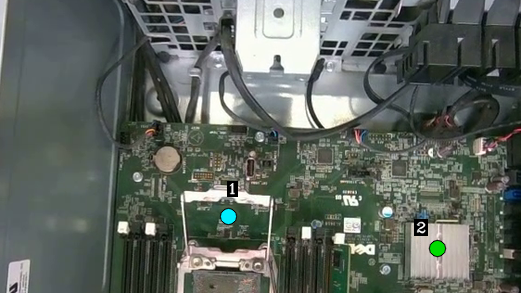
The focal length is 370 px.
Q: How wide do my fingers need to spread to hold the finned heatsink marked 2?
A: 1.8 inches.
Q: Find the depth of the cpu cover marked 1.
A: 11.3 inches.
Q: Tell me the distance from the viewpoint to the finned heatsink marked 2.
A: 10.7 inches.
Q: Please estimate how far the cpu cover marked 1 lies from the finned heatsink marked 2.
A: 6.3 inches.
